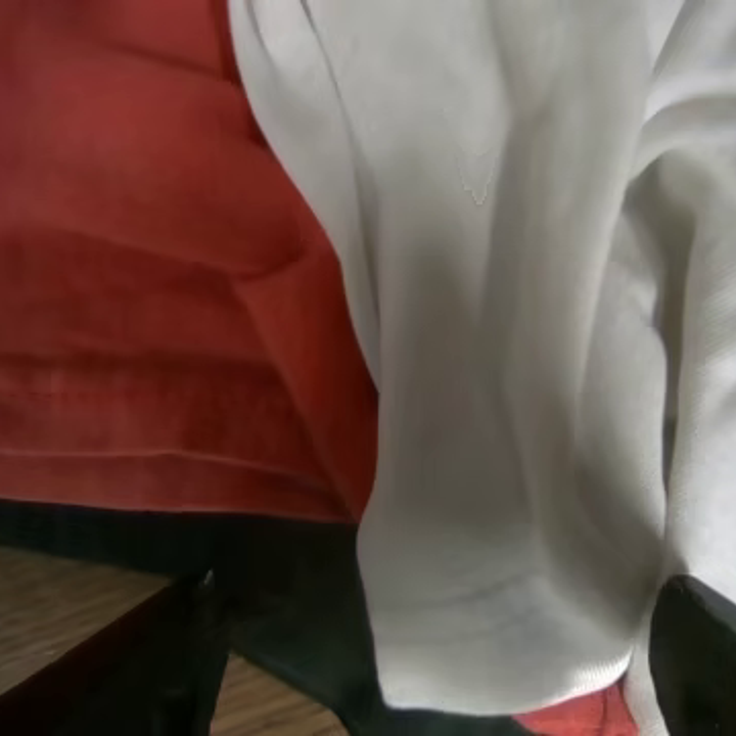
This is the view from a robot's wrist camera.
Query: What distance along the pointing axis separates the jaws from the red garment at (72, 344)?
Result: 2 cm
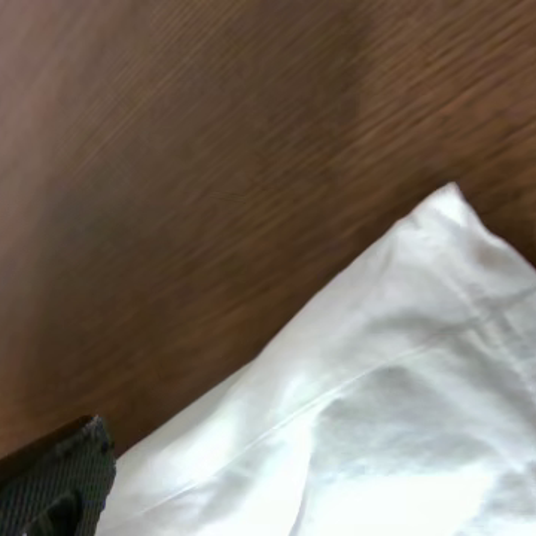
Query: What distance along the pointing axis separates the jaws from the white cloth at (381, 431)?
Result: 4 cm
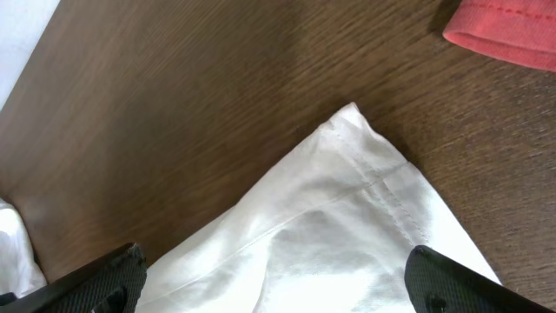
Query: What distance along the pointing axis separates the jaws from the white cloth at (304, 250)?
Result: 4 cm
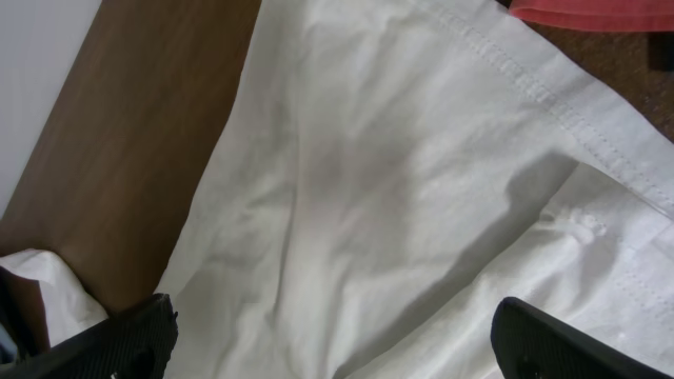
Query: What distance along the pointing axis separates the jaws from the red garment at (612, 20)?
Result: 7 cm
